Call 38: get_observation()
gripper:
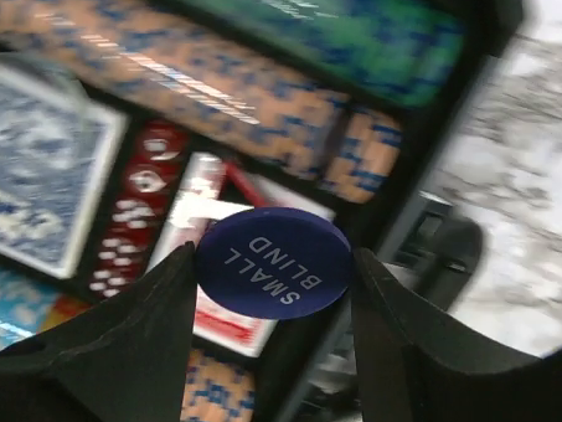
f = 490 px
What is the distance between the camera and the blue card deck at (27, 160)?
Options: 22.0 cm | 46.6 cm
22.0 cm
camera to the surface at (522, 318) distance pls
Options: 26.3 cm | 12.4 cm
26.3 cm
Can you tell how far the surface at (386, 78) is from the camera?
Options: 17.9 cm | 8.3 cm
17.9 cm
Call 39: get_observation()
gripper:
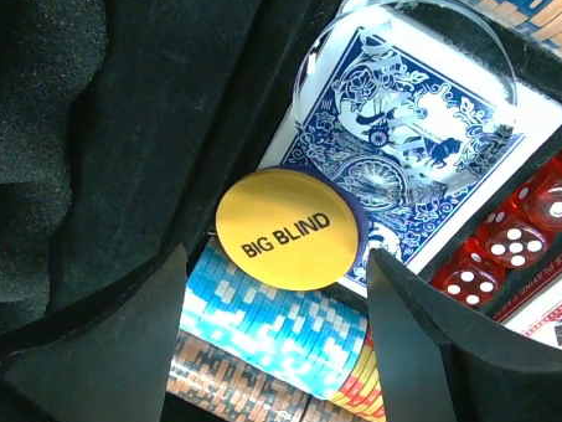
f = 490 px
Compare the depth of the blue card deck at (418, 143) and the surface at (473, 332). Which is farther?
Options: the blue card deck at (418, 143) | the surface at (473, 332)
the blue card deck at (418, 143)
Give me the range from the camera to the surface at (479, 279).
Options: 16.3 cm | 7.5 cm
16.3 cm
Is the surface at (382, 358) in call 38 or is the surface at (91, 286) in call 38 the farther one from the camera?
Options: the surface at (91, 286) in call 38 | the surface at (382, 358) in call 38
the surface at (91, 286) in call 38
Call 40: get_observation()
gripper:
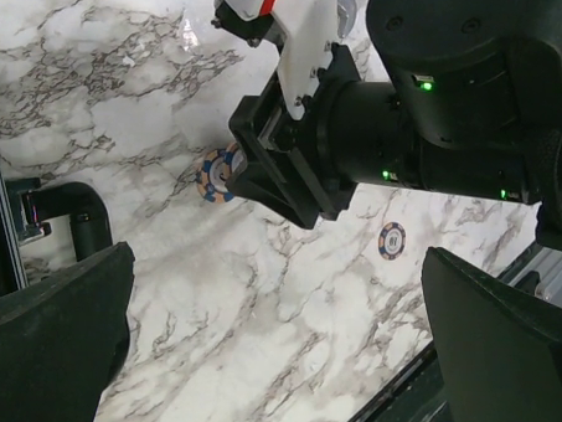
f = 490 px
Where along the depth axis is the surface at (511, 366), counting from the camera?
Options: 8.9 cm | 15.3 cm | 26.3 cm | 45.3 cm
8.9 cm
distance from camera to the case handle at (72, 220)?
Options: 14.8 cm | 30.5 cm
30.5 cm
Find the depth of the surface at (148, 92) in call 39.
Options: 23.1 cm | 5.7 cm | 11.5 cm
11.5 cm
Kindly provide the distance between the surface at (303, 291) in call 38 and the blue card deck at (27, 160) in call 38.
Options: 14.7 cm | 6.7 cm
14.7 cm
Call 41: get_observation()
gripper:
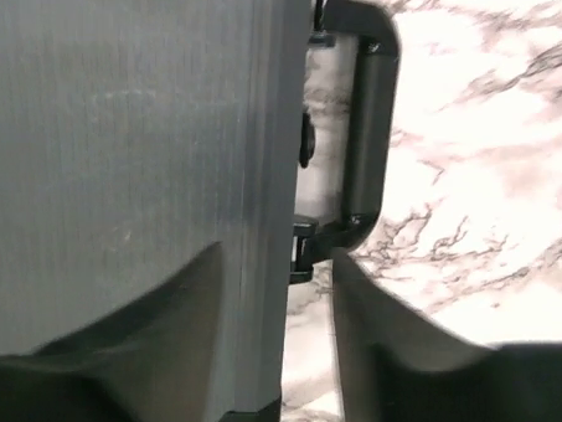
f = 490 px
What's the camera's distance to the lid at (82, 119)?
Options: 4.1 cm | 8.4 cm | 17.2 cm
17.2 cm
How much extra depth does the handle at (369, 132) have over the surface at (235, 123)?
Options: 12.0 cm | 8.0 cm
8.0 cm
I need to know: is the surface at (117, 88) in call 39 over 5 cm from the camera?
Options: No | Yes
Yes
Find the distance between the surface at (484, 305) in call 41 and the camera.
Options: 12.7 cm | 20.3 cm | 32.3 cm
32.3 cm
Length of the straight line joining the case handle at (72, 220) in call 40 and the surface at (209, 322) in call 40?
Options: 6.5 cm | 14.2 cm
14.2 cm
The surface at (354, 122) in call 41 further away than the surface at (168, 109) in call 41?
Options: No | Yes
Yes
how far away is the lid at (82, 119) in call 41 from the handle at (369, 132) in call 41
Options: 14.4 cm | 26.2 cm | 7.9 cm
14.4 cm
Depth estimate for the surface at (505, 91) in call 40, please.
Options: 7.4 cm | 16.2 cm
16.2 cm
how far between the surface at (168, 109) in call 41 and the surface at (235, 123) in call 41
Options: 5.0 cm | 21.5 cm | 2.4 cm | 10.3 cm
2.4 cm
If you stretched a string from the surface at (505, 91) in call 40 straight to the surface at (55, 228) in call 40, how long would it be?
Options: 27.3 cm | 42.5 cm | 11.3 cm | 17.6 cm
27.3 cm
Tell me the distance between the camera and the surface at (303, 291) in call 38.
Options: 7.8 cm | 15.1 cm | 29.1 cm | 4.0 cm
15.1 cm
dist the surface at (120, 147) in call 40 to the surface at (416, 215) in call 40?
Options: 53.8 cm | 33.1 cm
33.1 cm
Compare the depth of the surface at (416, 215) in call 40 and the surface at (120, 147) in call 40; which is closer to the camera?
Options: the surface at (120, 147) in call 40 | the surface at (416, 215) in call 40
the surface at (120, 147) in call 40
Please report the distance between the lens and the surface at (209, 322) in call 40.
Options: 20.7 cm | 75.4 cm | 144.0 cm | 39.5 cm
39.5 cm
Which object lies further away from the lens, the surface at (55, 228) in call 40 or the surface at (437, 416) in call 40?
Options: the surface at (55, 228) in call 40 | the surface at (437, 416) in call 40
the surface at (437, 416) in call 40
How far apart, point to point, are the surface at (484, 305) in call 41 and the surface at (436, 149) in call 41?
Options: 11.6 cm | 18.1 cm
11.6 cm
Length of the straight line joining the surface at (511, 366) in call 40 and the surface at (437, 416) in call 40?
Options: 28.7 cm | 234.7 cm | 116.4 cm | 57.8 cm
57.8 cm
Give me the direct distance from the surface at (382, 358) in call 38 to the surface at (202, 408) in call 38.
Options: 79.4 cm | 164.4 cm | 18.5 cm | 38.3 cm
18.5 cm
